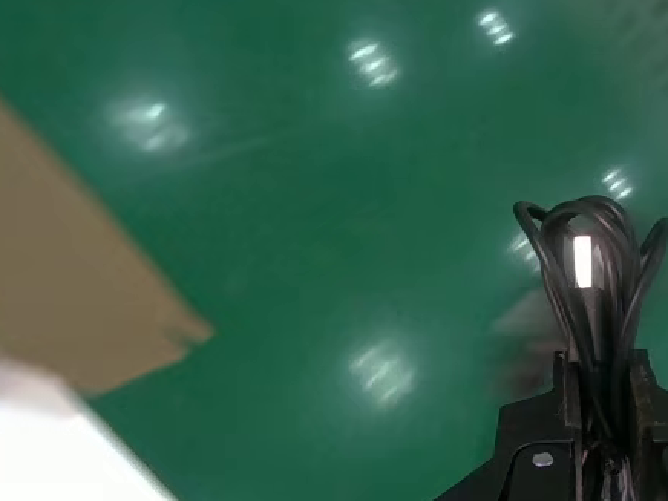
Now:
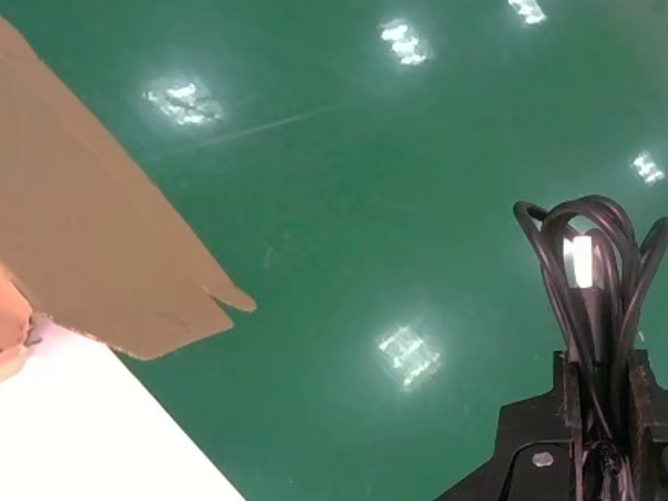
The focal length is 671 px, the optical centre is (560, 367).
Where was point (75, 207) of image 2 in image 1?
[34, 236]
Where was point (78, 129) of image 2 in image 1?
[37, 156]
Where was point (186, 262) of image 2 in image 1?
[149, 289]
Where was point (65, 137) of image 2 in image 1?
[22, 164]
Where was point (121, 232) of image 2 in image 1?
[82, 260]
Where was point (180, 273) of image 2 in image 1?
[143, 300]
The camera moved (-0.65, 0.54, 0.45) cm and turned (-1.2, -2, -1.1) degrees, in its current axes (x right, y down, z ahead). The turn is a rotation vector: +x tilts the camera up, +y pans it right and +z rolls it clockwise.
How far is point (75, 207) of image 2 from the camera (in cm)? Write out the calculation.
Match in image 1: (34, 236)
Lens distortion: too large to triangulate
Estimated depth ≈ 47.5 cm
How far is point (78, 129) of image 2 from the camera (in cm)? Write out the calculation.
Match in image 1: (37, 156)
Lens distortion: too large to triangulate
Estimated depth ≈ 52.4 cm
